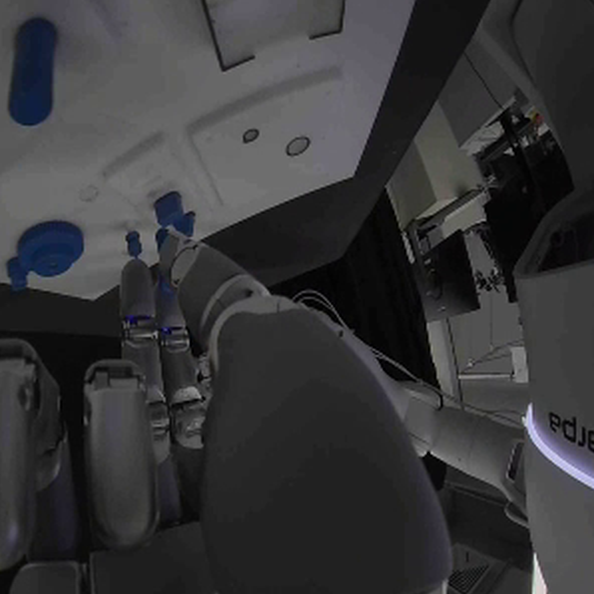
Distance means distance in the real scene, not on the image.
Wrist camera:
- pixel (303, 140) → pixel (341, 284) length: 119.1 centimetres
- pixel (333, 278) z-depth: 140.3 centimetres
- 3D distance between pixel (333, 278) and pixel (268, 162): 118.5 centimetres
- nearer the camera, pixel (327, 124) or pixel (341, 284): pixel (327, 124)
